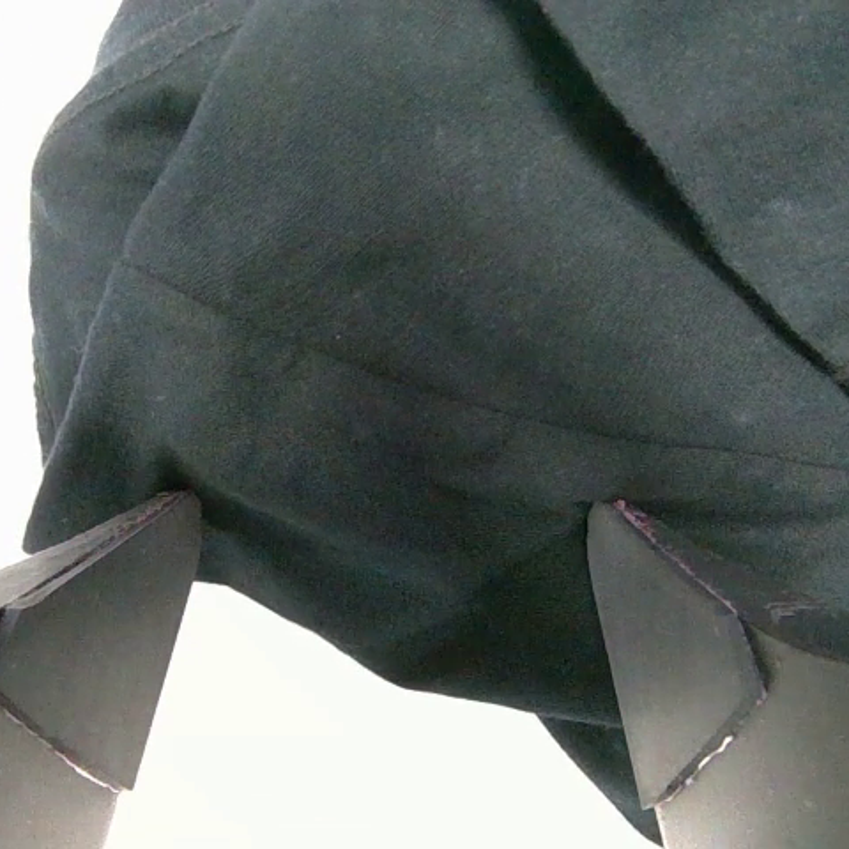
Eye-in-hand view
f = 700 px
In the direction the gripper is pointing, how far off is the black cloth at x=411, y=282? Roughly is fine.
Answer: About 2 centimeters.
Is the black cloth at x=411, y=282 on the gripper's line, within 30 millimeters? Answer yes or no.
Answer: no
